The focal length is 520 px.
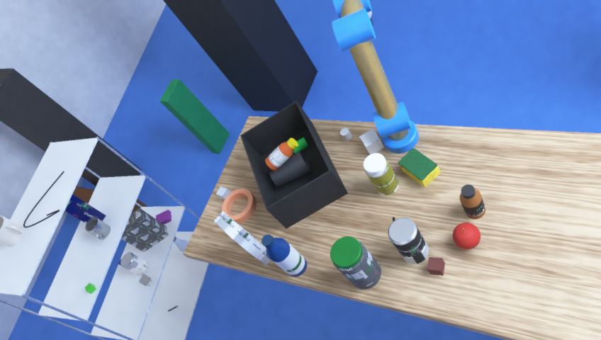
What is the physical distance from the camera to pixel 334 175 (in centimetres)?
135.2

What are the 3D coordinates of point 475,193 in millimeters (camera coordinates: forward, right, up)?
(1165, 393, -52)

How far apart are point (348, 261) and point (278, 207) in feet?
0.976

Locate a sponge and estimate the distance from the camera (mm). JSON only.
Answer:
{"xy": [419, 167], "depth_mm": 1323}

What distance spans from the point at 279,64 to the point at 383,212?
163.9 centimetres

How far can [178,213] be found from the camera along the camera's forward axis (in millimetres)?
2564

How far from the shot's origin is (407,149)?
1402 millimetres

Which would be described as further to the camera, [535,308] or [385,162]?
[385,162]

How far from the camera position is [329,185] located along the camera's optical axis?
4.511 feet

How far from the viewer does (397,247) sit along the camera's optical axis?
117.1 centimetres

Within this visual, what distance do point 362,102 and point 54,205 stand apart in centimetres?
162.6

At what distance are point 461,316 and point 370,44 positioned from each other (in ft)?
2.141

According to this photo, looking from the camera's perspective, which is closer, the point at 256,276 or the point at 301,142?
the point at 301,142

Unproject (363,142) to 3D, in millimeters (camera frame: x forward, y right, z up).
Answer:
(1439, 174, 76)

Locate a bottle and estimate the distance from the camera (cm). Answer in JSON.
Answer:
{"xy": [281, 154], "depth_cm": 144.6}

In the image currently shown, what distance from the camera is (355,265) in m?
1.155

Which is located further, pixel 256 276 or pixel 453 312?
pixel 256 276

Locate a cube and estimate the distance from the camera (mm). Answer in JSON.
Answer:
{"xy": [371, 142], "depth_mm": 1427}

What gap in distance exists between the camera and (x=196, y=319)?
2.568 meters

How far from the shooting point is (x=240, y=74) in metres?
2.881
